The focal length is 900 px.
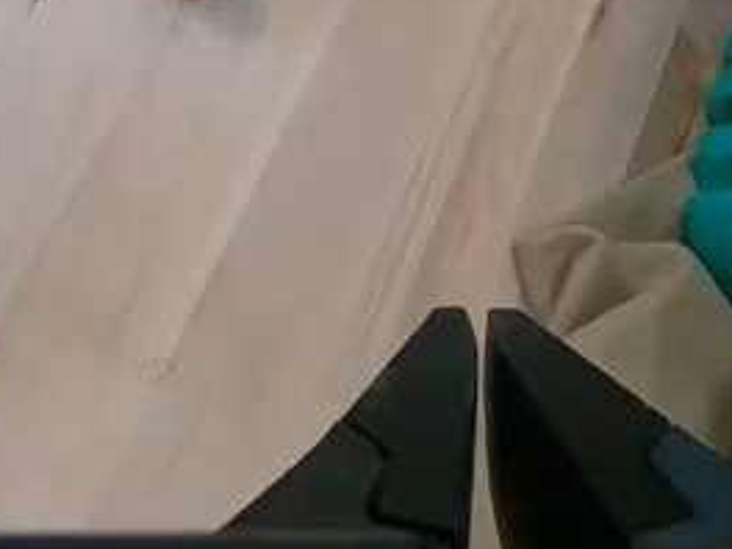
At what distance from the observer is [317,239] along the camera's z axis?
10.70 inches

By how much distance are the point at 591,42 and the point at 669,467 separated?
0.290 metres

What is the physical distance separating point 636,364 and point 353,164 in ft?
0.390

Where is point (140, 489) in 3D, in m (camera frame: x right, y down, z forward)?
(-0.059, 0.056, 0.246)

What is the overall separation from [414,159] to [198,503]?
4.82 inches

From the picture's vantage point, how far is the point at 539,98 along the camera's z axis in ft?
1.042

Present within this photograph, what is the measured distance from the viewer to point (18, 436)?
22.9 cm

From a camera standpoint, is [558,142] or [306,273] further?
[558,142]

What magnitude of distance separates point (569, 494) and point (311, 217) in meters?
0.205

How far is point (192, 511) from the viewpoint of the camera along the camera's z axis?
0.836 ft

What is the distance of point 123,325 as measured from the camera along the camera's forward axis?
0.241m

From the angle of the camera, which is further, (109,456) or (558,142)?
(558,142)

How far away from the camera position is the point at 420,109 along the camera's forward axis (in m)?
0.290

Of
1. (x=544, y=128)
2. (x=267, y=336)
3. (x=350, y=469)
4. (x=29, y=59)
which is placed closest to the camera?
(x=350, y=469)

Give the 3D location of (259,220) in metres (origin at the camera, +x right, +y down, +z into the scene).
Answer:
(-0.030, -0.016, 0.261)

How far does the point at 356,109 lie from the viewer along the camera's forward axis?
27.7 centimetres

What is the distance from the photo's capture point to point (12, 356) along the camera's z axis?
227 mm

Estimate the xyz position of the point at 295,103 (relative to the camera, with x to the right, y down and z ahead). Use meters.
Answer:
(-0.021, -0.051, 0.266)

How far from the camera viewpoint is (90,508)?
0.787 ft

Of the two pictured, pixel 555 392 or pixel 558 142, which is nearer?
pixel 555 392

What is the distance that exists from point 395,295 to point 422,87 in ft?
0.224

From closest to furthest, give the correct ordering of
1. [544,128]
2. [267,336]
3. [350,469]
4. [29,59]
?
1. [350,469]
2. [29,59]
3. [267,336]
4. [544,128]
